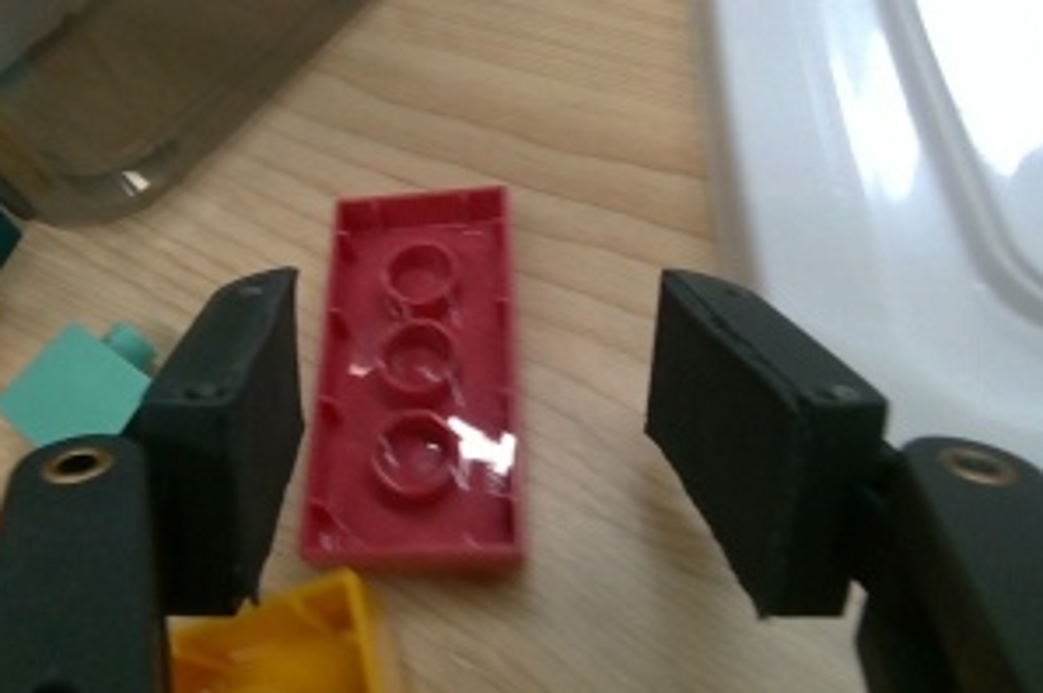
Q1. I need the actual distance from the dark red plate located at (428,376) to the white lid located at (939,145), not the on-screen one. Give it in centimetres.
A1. 9.8 cm.

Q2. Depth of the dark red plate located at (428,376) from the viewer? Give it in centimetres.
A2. 12.3 cm.

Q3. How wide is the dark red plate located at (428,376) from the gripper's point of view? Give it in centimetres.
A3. 3.1 cm.

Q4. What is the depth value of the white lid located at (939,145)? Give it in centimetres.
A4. 13.2 cm.

